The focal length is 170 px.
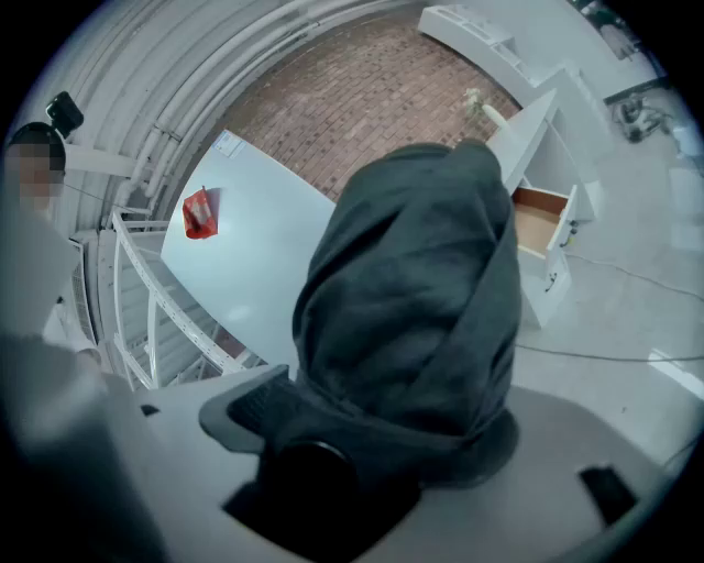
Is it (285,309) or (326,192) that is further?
(326,192)

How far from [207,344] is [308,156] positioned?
113.3 cm

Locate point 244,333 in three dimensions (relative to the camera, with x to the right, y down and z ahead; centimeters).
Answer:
(-34.4, 16.4, 46.2)

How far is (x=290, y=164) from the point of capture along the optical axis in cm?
90.9

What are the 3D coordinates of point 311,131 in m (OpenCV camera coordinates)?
(-0.272, -0.996, 0.858)

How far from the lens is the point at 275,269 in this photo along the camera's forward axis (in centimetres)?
42.6

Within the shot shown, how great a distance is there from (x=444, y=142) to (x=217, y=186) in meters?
1.33

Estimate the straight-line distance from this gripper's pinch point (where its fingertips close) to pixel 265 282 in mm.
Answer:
406

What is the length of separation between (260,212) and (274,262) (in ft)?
0.46

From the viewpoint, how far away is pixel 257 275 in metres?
0.43

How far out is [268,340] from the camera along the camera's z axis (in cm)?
46.8

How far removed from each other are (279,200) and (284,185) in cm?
4.3

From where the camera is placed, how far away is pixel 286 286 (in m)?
0.44

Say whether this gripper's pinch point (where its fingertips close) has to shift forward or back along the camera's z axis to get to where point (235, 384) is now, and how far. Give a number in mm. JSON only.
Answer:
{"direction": "back", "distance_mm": 53}

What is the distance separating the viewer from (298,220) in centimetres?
40.3

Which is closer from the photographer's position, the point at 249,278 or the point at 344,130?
the point at 249,278

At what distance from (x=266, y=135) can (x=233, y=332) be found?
1.26m

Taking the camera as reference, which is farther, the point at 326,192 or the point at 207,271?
the point at 326,192

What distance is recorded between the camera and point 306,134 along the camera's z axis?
0.86 m

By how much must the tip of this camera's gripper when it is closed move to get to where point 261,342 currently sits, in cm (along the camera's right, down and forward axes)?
(-28.2, 13.7, 36.3)

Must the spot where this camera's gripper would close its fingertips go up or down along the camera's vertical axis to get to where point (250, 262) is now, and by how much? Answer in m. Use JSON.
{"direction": "up", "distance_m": 0.109}

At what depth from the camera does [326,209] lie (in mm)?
399

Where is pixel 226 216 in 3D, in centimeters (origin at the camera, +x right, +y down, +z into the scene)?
(-36.2, -18.9, 38.9)

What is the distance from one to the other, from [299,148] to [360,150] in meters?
0.39

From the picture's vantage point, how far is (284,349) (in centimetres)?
47.5
